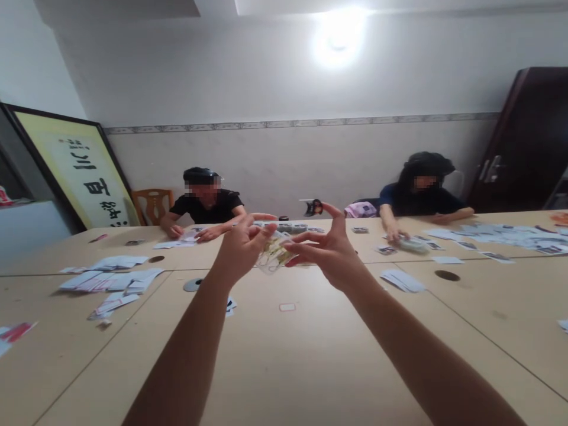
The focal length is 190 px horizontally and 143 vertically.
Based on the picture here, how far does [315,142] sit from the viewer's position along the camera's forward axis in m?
1.995

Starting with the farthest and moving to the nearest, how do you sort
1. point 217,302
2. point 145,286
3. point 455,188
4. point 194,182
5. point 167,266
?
point 455,188
point 194,182
point 167,266
point 145,286
point 217,302

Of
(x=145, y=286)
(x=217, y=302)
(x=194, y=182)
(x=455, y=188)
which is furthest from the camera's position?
(x=455, y=188)

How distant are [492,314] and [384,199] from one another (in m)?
0.904

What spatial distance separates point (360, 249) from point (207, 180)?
0.883 metres

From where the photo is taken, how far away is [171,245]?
2.618 ft

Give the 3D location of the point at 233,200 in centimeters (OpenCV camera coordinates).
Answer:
(-33.4, -11.3, 123.0)

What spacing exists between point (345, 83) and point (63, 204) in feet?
9.284

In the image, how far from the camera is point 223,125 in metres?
1.802

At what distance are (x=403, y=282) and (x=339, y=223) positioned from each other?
0.432 m

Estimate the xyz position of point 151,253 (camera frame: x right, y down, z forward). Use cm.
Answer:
(-53.5, 21.9, 72.6)

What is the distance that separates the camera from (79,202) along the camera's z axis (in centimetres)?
169.2

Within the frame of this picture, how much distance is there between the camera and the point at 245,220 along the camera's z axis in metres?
0.267

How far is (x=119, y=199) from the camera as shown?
2.052 metres

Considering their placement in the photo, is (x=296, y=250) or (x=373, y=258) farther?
(x=373, y=258)

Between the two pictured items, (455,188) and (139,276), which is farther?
(455,188)

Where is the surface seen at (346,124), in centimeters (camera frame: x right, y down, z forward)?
(61.5, -115.9, 189.9)

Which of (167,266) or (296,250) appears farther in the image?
(167,266)

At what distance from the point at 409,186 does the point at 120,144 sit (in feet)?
8.768

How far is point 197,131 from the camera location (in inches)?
71.57

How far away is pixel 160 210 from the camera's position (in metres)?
2.078

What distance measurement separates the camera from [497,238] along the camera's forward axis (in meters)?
0.826

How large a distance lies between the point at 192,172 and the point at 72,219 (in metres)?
1.581
